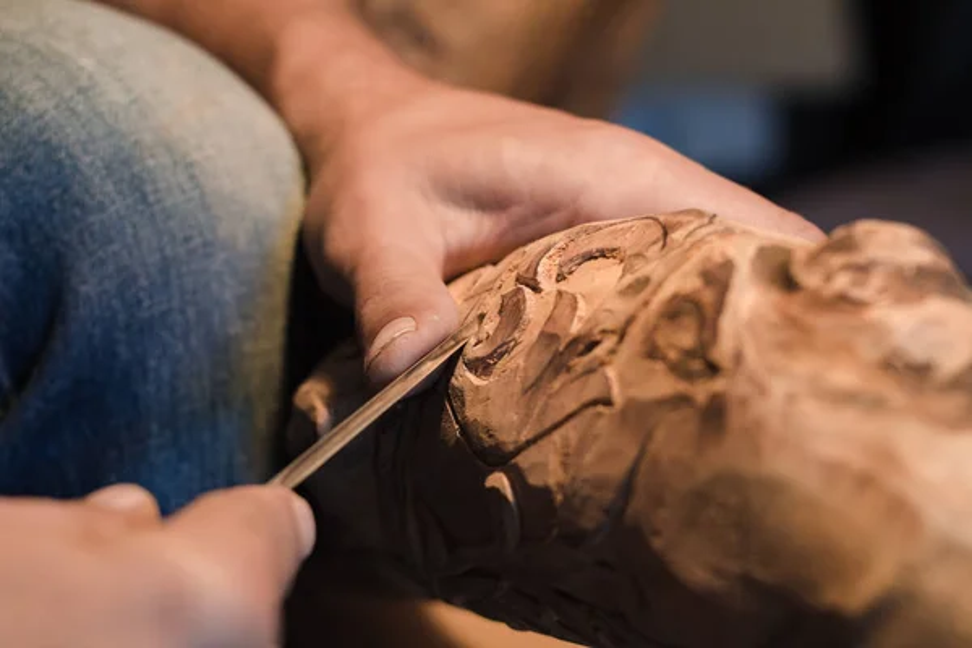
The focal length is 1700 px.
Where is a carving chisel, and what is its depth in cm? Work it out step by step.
Location: (371, 410)
Edges: (277, 485), (473, 326)
Size in the image = √((473 - 277)² + (485 - 326)²) = 252 px
True size ≈ 6.2 cm
Distance = focal length × true size / size in the image = 1700 × 6.2 / 252 = 41.8 cm
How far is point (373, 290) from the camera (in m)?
0.448
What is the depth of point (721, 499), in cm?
36.1
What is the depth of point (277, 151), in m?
0.517
